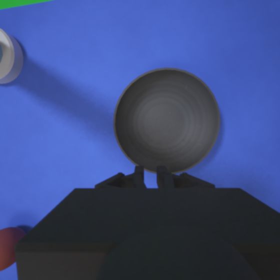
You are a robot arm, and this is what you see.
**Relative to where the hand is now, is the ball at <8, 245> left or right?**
Should be left.

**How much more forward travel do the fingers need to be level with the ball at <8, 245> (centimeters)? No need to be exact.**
About 7 cm along the axis.

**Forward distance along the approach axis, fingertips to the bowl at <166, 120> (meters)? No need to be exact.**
0.10 m in the pointing direction.

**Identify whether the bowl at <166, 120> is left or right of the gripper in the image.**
Right, no doubt.

